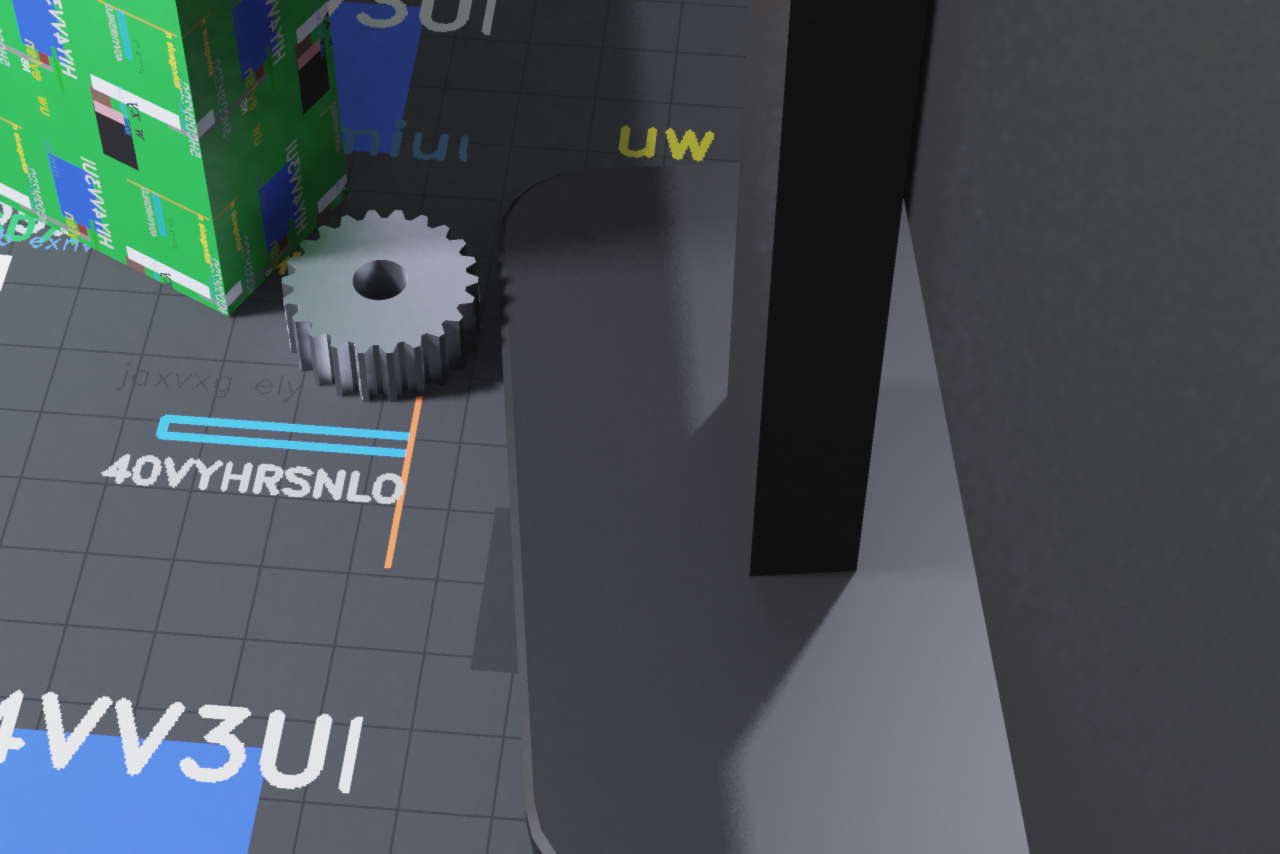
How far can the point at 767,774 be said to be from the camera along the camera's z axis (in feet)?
1.842

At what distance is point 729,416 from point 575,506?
0.046 meters

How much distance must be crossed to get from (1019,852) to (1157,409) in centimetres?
24.7

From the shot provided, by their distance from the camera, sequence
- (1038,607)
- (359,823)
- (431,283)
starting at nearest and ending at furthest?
(1038,607), (359,823), (431,283)

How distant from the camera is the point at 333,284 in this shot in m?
0.641

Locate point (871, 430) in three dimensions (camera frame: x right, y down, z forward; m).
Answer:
(0.050, 0.001, 0.557)

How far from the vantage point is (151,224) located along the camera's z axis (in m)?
0.648

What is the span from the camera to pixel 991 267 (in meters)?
0.424

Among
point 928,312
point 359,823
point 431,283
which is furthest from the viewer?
point 431,283

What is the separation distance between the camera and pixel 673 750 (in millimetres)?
565

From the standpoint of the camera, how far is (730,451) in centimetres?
61.9

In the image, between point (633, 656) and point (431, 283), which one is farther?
point (431, 283)

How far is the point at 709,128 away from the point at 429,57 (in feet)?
0.272

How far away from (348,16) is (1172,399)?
0.458 m

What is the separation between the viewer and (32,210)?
67.7 centimetres

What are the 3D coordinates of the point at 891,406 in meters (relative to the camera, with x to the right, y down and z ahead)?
(0.061, -0.005, 0.629)

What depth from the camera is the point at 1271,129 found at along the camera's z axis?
269mm

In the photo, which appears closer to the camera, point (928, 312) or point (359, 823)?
point (928, 312)

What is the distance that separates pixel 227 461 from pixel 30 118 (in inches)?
4.01

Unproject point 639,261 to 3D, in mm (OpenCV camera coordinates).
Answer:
(0, -42, 659)

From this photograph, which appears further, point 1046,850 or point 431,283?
point 431,283

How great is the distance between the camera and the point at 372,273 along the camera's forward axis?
0.650m

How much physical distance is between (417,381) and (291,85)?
0.261ft
